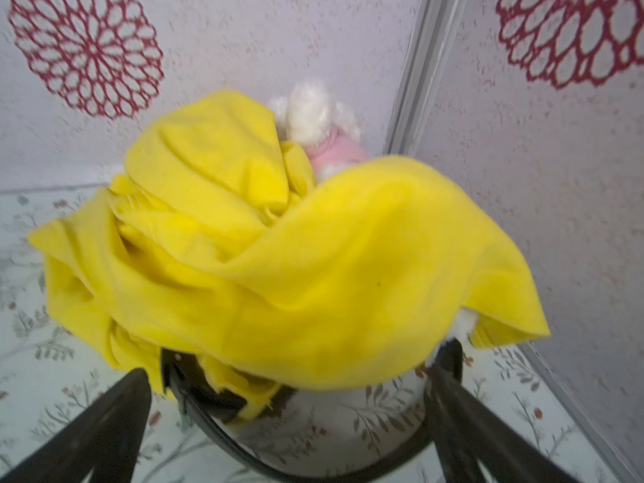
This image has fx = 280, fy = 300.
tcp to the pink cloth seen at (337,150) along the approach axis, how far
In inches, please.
9.1 inches more.

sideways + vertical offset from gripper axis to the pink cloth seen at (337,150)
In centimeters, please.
The gripper should go 4.8 centimeters right and 2.3 centimeters up.

